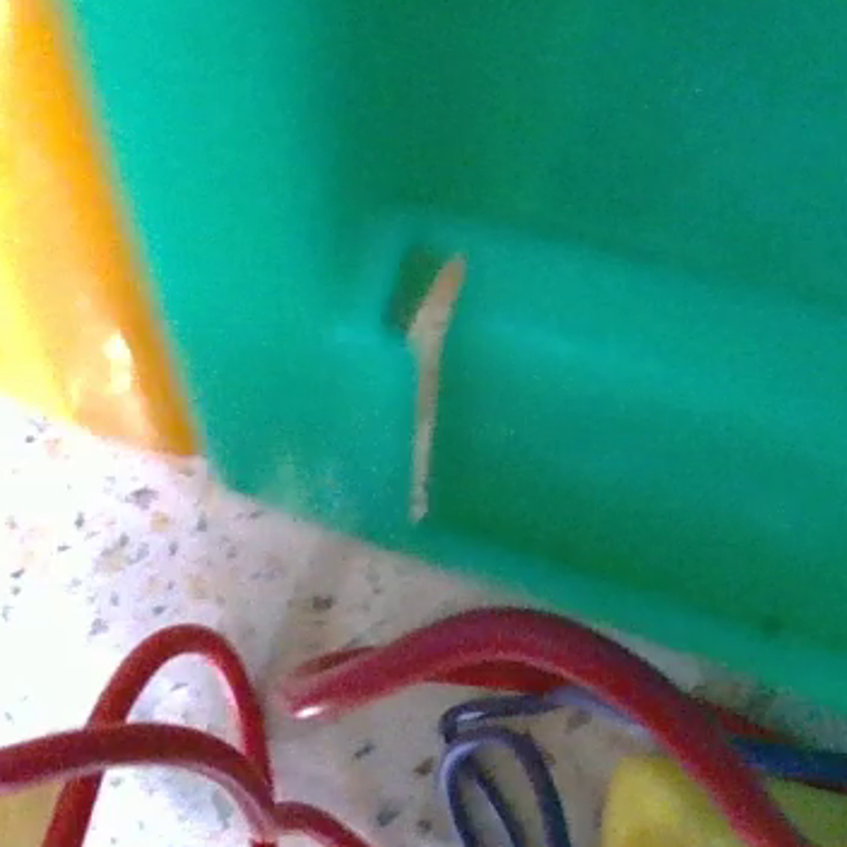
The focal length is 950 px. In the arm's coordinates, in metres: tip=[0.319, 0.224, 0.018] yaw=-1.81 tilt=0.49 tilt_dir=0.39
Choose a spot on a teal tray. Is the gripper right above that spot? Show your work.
Teal tray: at (747, 152)
Going straight down, the gripper lands at: (362, 763)
Error right in the picture: about 0.036 m
Error up in the picture: about 0.060 m
Picture right, in the arm's axes = (cos(yaw), sin(yaw)) = (cos(-1.81), sin(-1.81)) = (-0.237, -0.972)
Picture up, in the arm's axes = (-sin(yaw), cos(yaw)) = (0.972, -0.237)
Move = error right * picture right + error up * picture up = 0.036 * (-0.237, -0.972) + 0.060 * (0.972, -0.237) = (0.050, -0.049) m
New position = tip + move = (0.319, 0.224) + (0.050, -0.049) = (0.369, 0.175) m
Distance to move = sqrt(0.050^2 + (-0.049)^2) = 0.070 m
Lined up (within 0.02 m)? 0.070 >= 0.02, so no
